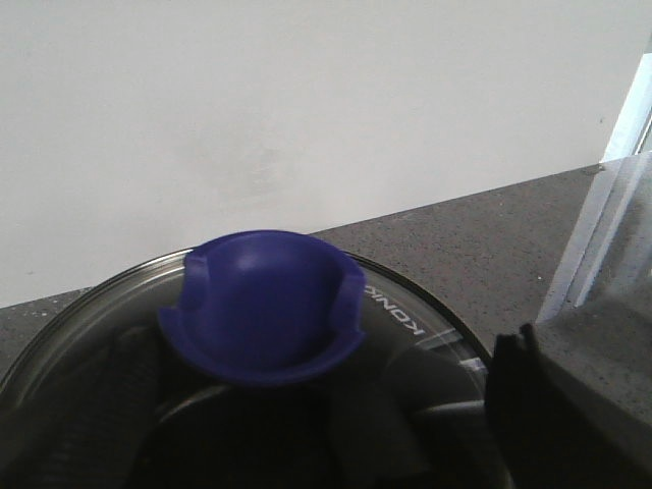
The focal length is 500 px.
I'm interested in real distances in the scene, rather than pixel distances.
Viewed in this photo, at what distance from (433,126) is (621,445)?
434 mm

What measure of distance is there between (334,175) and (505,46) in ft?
0.66

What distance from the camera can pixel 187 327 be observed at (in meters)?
0.13

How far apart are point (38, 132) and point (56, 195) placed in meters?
0.05

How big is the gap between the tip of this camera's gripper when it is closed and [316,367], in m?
0.005

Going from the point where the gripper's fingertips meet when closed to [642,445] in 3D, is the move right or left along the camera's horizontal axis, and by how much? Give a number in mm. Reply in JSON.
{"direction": "right", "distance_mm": 47}

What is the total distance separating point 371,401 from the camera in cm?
15.7

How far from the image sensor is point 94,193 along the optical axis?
37.4cm

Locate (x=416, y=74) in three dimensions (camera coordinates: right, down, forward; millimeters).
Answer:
(79, -132, 446)

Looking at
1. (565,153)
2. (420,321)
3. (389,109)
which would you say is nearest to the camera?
(420,321)

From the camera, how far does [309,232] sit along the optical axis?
0.48 meters

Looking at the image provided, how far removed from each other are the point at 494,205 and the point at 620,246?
12.6 centimetres

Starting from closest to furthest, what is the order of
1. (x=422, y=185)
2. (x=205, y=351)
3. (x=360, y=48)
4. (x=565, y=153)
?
1. (x=205, y=351)
2. (x=360, y=48)
3. (x=422, y=185)
4. (x=565, y=153)

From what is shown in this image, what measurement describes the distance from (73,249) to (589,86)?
0.54m

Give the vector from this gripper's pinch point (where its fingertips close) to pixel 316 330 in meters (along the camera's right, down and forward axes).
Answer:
(-0.003, -0.003, 0.026)

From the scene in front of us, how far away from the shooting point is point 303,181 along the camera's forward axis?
1.474ft

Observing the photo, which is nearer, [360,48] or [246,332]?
[246,332]

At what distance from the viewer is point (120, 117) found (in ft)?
1.17

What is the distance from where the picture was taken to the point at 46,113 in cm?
33.2

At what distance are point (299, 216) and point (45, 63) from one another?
23.1 cm

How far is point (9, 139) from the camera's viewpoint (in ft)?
1.08

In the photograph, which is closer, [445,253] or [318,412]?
[318,412]

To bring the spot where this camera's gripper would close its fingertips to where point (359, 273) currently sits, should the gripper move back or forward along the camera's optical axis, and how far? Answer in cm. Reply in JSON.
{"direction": "forward", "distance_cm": 3.5}

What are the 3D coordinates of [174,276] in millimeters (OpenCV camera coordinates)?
(-65, 22, 217)

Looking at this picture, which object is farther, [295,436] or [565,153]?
[565,153]

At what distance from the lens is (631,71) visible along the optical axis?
22.59 inches

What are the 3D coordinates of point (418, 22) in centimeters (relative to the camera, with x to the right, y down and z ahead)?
(7.6, -16.8, 42.1)
